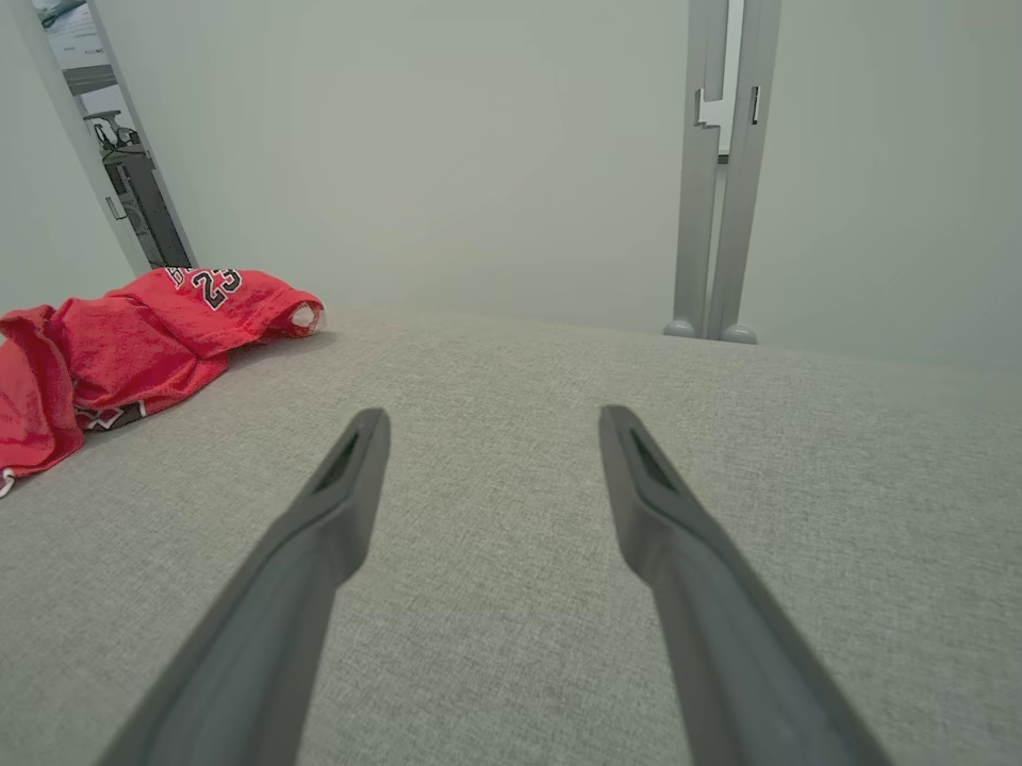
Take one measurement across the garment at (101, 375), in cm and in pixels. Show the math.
Physical size ≈ 9.1 cm
Edge pixels: (63, 302), (127, 423)
Apparent size = sqrt((127 - 63)^2 + (423 - 302)^2) = 137 px
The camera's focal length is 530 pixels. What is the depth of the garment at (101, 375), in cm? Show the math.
Distance from the camera = focal length * physical size / apparent size = 530 * 9.1 / 137 = 35.2 cm
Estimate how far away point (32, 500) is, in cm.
31.2
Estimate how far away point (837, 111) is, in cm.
48.1
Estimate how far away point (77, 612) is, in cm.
23.5
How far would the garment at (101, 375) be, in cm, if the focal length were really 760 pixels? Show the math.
Distance from the camera = focal length * physical size / apparent size = 760 * 9.1 / 137 = 50.5 cm
